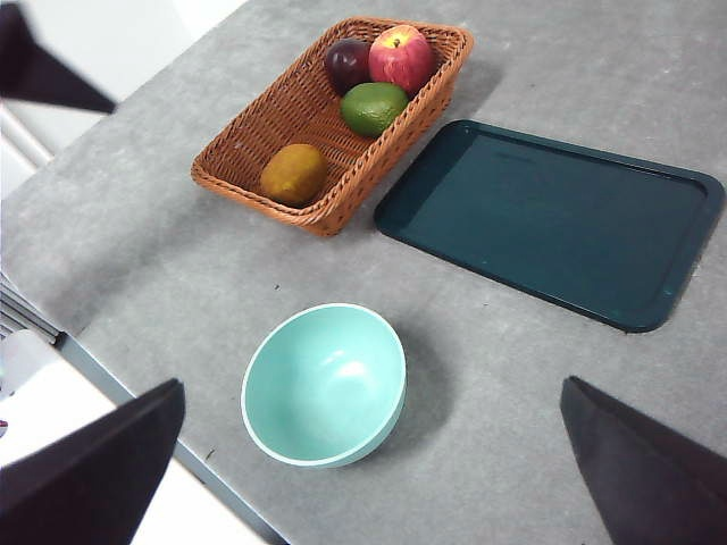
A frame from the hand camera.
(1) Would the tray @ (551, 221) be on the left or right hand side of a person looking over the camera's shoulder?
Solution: right
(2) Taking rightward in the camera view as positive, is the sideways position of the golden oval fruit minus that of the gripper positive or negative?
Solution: negative
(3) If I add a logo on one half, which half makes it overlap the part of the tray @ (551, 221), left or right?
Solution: right
